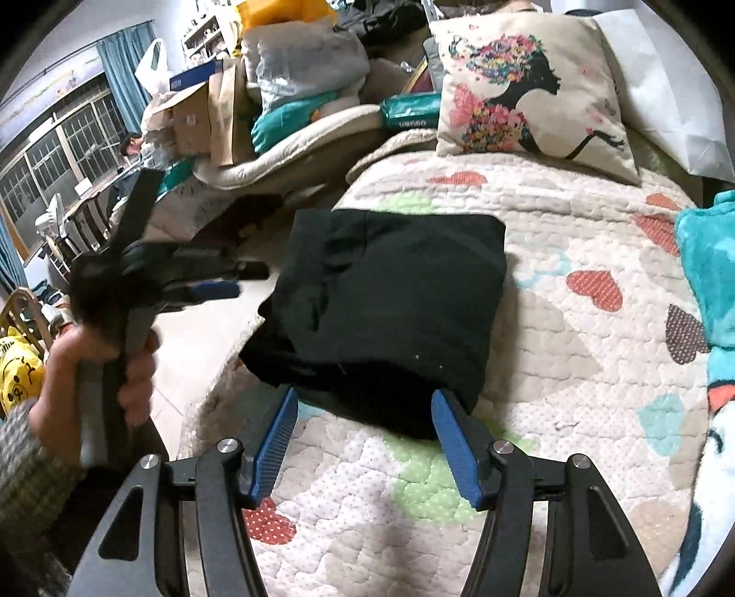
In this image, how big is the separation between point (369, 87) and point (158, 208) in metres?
0.884

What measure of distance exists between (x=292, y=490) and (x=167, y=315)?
4.027 ft

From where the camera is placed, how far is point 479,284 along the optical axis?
0.570 ft

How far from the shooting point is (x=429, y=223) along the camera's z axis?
215 mm

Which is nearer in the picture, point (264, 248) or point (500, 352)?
point (500, 352)

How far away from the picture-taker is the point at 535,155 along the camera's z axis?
13.82 inches

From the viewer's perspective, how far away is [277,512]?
0.498 feet

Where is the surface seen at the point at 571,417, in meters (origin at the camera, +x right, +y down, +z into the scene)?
(0.140, 0.068, 0.144)

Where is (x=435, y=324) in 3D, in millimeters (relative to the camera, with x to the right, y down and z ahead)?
(40, 5, 155)

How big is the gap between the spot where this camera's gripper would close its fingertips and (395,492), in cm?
7.5

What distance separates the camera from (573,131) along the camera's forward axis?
0.890 feet

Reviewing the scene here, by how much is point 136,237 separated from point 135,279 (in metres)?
0.036

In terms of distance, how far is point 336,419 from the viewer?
19.2cm

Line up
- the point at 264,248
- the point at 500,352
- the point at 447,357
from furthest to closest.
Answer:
the point at 264,248 → the point at 500,352 → the point at 447,357

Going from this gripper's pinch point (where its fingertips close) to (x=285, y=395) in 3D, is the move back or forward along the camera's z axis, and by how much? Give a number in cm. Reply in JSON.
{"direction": "back", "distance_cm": 2.5}

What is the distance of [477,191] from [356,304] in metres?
0.261

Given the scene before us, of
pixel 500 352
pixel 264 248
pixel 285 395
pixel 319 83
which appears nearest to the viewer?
pixel 285 395

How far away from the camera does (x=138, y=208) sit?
0.137 m

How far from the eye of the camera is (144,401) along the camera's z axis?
0.478 ft

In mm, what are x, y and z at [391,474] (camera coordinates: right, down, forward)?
(17, 98, 156)

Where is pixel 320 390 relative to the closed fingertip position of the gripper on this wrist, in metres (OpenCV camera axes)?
(-0.033, 0.019, 0.075)

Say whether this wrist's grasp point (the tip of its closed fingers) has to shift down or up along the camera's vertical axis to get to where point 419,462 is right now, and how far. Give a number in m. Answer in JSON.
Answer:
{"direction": "down", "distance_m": 0.055}

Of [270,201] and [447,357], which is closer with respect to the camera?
[447,357]

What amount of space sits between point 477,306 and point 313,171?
1.869 feet

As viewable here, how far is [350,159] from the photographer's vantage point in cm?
56.6

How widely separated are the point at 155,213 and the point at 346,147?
0.824 meters

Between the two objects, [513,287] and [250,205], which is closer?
[513,287]
